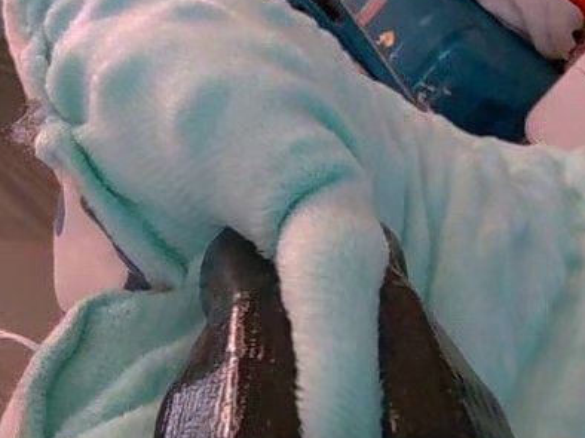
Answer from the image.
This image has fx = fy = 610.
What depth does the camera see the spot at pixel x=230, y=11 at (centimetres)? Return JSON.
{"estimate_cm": 12}
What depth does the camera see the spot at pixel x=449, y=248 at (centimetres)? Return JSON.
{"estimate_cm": 12}
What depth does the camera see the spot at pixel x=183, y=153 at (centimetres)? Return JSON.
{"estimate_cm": 9}
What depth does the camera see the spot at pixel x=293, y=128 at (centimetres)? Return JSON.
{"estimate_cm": 8}
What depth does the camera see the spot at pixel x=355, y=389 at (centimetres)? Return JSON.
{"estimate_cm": 6}
